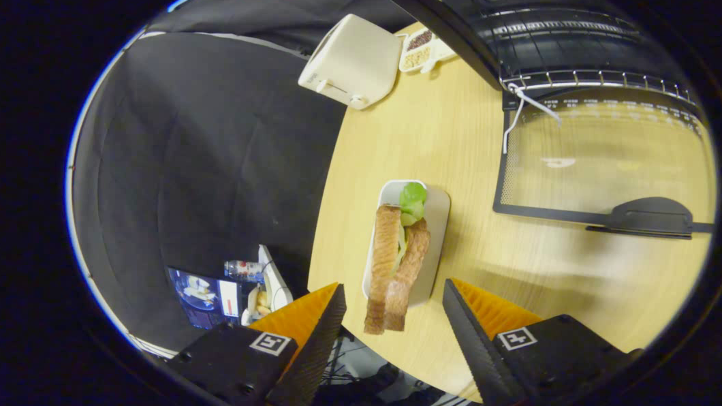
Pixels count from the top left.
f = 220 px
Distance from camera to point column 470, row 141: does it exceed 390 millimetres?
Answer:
No.
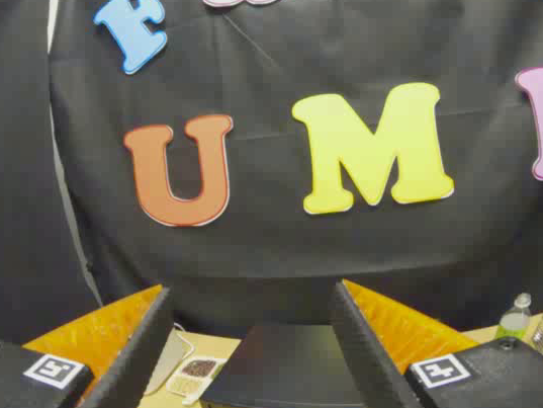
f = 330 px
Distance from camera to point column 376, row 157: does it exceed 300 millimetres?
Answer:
Yes.
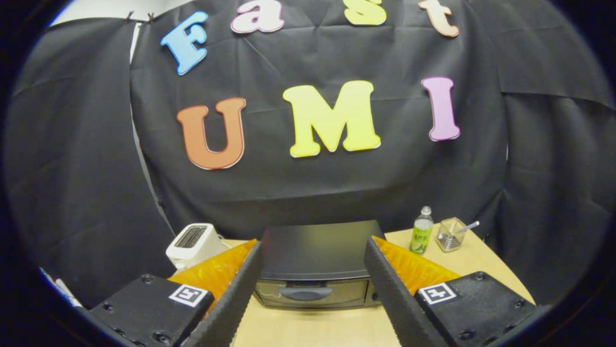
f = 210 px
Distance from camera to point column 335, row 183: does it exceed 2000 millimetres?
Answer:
No.
